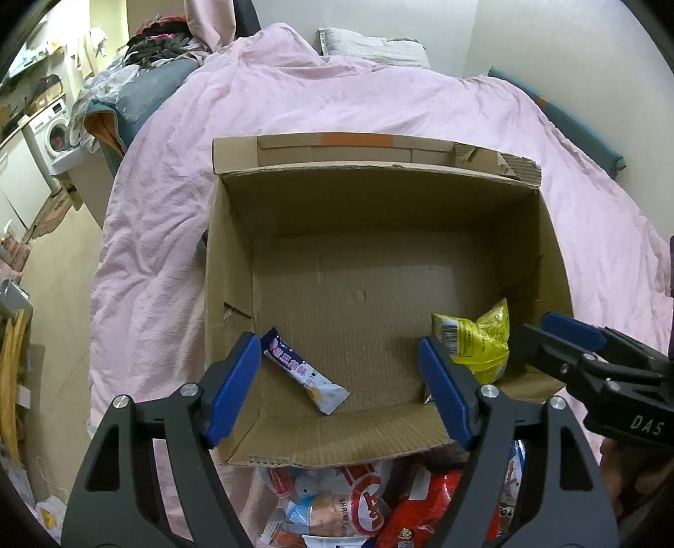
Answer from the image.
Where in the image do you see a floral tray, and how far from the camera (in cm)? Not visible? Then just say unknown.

unknown

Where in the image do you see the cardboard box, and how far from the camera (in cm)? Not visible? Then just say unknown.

(x=552, y=253), 17.8 centimeters

